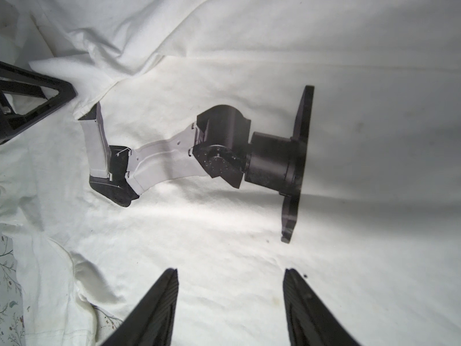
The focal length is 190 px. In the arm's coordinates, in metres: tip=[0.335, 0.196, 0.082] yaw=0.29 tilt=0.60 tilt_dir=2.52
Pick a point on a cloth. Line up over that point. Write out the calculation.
Cloth: pixel (403, 245)
Going straight down, the gripper lands at: (262, 234)
Offset right in the picture: about 0.092 m
Offset up in the picture: about 0.004 m
Picture right, in the arm's axes = (cos(yaw), sin(yaw)) = (cos(0.29), sin(0.29)) = (0.958, 0.286)
Picture up, in the arm's axes = (-sin(yaw), cos(yaw)) = (-0.286, 0.958)
Move = offset right * picture right + offset up * picture up = 0.092 * (0.958, 0.286) + 0.004 * (-0.286, 0.958) = (0.087, 0.030) m
Target = tip + move = (0.335, 0.196) + (0.087, 0.030) = (0.422, 0.226) m
Distance to move = sqrt(0.087^2 + 0.030^2) = 0.092 m
Lined up to begin with (within 0.02 m)? 0.092 >= 0.02, so no
